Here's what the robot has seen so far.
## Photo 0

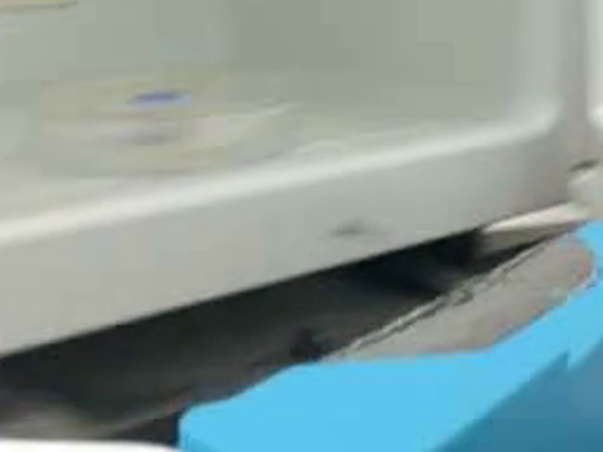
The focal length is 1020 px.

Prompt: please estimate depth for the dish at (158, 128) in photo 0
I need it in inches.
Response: about 13.8 inches

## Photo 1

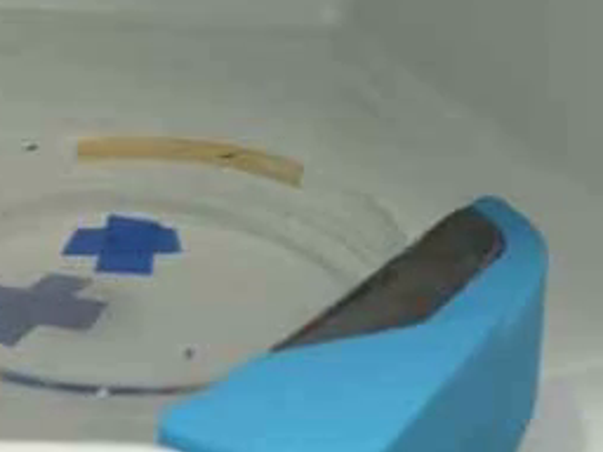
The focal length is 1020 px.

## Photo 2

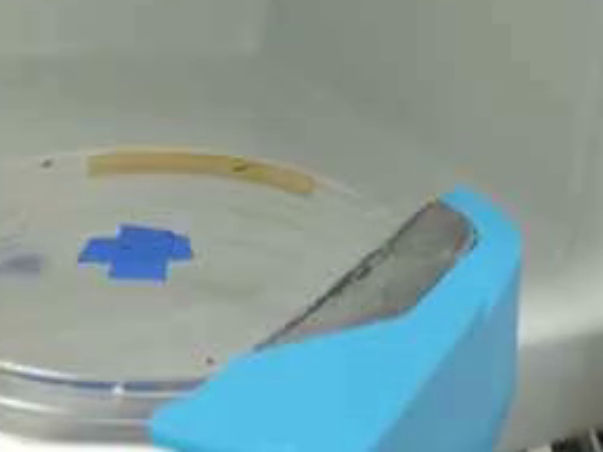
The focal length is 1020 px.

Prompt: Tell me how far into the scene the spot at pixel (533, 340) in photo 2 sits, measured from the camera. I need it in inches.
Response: about 9.6 inches

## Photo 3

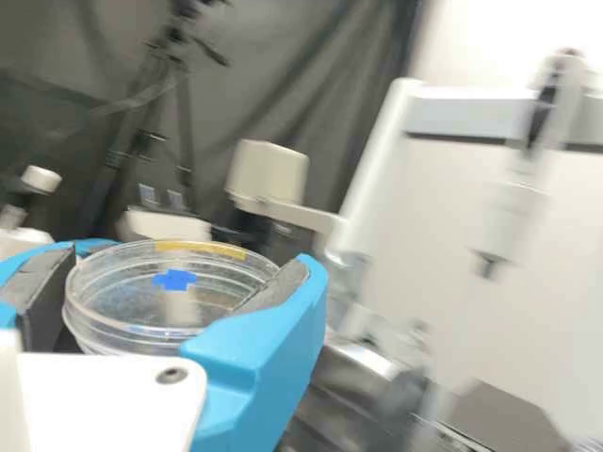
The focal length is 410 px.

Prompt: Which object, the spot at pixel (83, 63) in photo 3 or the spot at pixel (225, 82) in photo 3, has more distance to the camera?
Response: the spot at pixel (225, 82) in photo 3

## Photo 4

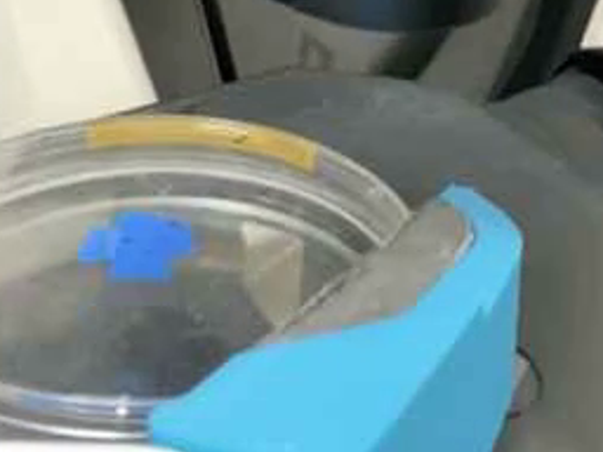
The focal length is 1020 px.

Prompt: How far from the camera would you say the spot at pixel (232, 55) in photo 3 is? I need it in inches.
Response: about 47.7 inches

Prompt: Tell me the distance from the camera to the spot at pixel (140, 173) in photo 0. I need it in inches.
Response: about 13.6 inches

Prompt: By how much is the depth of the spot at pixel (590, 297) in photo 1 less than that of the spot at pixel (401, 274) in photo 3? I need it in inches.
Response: 39.3 inches

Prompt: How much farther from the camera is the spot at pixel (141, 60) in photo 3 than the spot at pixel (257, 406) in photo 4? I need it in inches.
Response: 40.0 inches

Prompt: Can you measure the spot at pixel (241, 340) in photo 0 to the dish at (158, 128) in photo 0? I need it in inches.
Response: about 3.0 inches

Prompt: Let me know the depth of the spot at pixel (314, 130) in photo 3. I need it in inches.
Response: about 56.1 inches

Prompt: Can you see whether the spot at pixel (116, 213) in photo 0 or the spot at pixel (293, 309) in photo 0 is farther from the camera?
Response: the spot at pixel (293, 309) in photo 0

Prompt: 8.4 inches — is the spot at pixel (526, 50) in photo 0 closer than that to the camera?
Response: no

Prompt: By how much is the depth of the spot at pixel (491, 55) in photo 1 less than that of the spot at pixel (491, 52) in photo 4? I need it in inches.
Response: 28.6 inches

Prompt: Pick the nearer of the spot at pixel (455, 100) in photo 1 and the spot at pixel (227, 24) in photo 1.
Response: the spot at pixel (455, 100) in photo 1

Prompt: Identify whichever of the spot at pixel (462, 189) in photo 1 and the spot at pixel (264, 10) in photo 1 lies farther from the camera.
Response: the spot at pixel (264, 10) in photo 1

